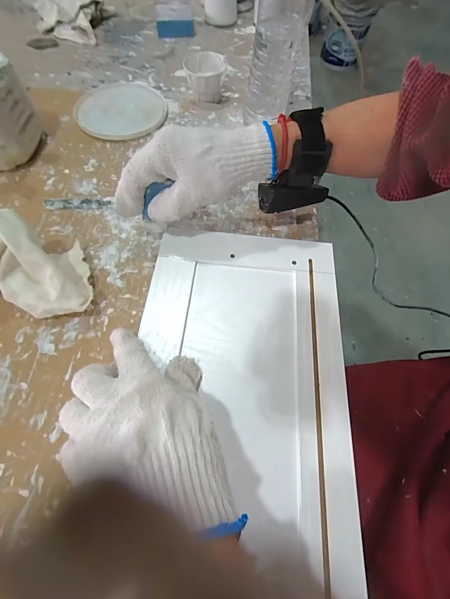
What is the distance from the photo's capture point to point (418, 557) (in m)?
0.247

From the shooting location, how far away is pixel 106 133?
401mm

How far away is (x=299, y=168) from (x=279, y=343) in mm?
156

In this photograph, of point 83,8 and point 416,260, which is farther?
point 416,260

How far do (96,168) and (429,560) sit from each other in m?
0.514

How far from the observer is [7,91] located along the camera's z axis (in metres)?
0.332

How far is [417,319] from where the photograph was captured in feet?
3.740

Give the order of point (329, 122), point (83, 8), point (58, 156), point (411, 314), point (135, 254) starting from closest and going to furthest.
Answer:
point (329, 122) → point (135, 254) → point (58, 156) → point (83, 8) → point (411, 314)

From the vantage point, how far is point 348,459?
226mm

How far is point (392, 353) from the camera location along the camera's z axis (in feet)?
3.543

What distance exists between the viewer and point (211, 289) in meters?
0.290

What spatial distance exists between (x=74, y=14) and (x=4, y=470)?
0.727 meters

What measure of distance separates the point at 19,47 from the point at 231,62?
0.366 meters

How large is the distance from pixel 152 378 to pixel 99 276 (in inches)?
5.78

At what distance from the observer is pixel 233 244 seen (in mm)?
311

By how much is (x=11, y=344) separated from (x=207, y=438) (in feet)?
0.672

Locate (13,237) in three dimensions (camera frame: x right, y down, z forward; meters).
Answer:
(-0.168, -0.050, 0.247)

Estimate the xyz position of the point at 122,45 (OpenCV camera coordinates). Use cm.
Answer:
(-18.5, -46.2, 53.6)

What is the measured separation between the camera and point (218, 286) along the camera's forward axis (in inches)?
11.47

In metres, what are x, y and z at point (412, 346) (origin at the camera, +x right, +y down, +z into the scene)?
(0.688, 0.173, 1.084)

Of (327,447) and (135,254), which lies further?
(135,254)

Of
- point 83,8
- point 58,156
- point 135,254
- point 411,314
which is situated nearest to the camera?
point 135,254
